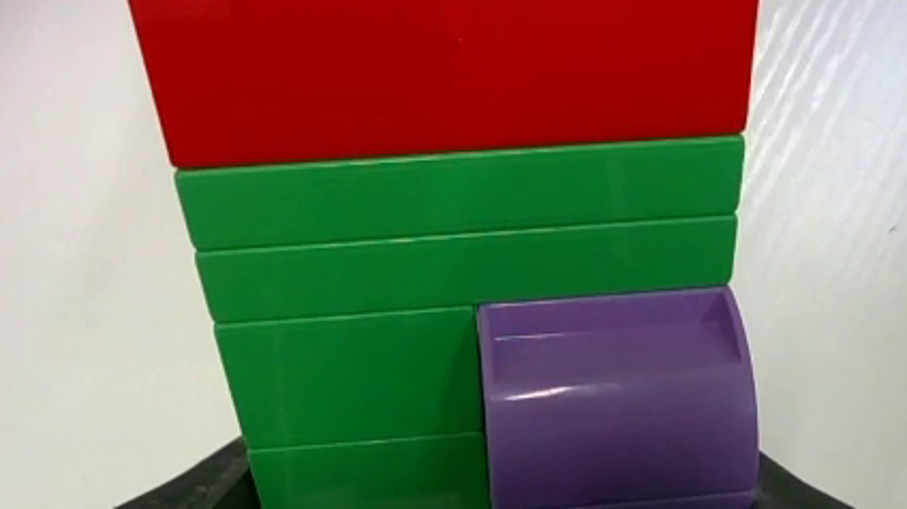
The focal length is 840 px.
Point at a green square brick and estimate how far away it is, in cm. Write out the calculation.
Pixel: (422, 195)
Endpoints: (184, 211), (739, 176)
Size in the image = √((739 − 184)² + (211 − 176)²) = 556 px
Real size ≈ 6.3 cm
Depth = focal length × real size / size in the image = 840 × 6.3 / 556 = 9.5 cm
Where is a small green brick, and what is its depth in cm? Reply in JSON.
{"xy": [383, 490], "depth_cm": 11.5}
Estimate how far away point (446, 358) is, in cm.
10.6
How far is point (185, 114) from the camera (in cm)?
8.7
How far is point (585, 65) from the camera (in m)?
0.09
